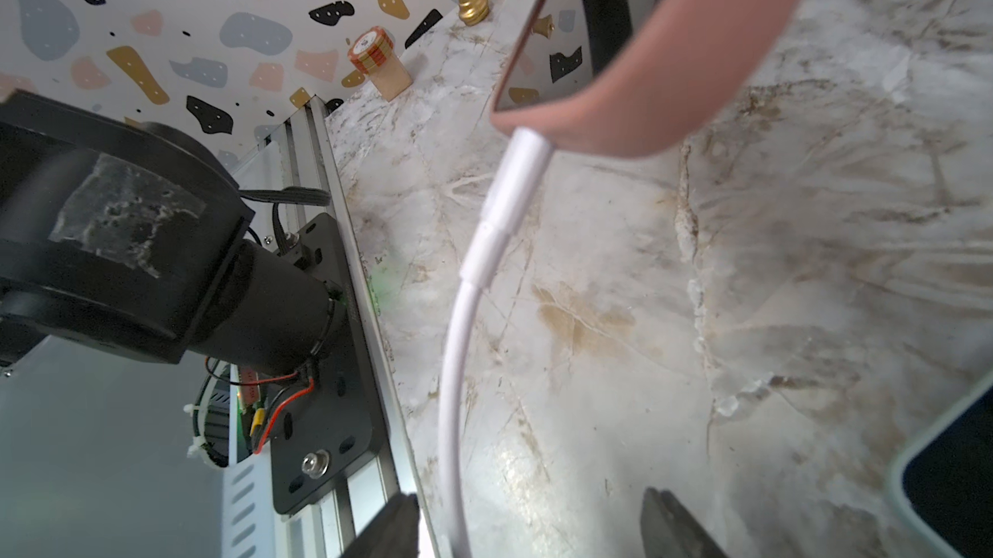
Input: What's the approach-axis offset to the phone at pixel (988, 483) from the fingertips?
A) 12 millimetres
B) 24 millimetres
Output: A
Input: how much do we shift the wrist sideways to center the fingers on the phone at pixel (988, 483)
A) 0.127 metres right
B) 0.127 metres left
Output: A
